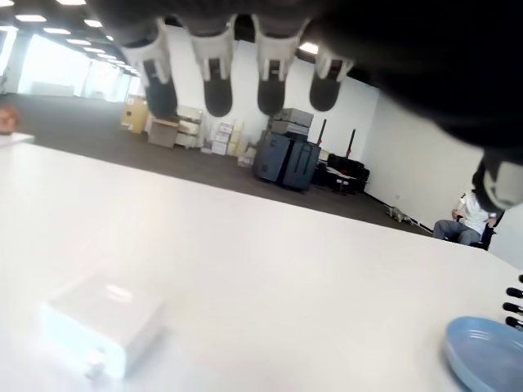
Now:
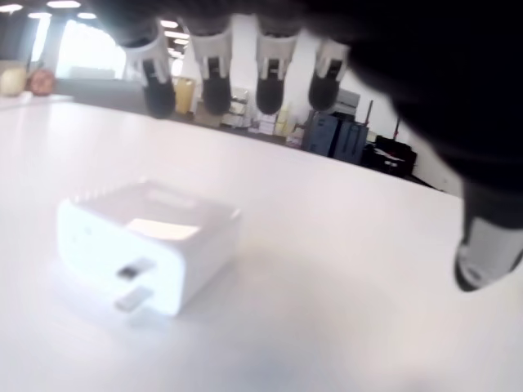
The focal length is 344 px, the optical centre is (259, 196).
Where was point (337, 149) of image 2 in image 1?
[288, 169]
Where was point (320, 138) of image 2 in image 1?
[272, 159]
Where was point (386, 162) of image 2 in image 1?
[338, 180]
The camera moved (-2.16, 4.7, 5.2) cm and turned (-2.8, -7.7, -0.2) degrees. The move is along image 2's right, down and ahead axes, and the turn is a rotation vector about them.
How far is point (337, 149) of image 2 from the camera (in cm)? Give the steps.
Match in image 1: (288, 169)
Lens distortion: small
With the camera's turn undone = (288, 169) rotated by (2.8, 7.7, 0.2) degrees = (336, 151)
Disparity in y = 151 - 149 = 2 px, too small to triangulate
Depth ≈ 498.1 cm
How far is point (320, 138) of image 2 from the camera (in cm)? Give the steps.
Match in image 1: (272, 159)
Lens distortion: small
With the camera's turn undone = (272, 159) rotated by (2.8, 7.7, 0.2) degrees = (319, 141)
Disparity in y = 141 - 138 = 3 px, too small to triangulate
Depth ≈ 498.3 cm
